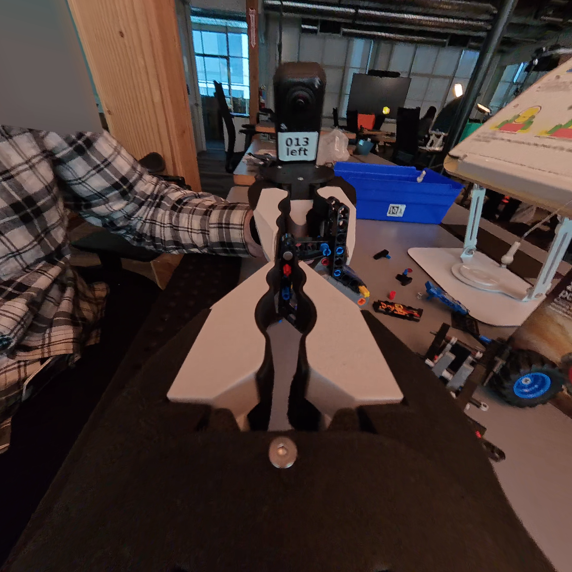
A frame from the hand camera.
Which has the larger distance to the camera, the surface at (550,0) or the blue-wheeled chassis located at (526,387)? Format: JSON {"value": "surface at (550,0)"}
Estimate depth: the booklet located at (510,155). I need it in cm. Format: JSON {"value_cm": 34.6}
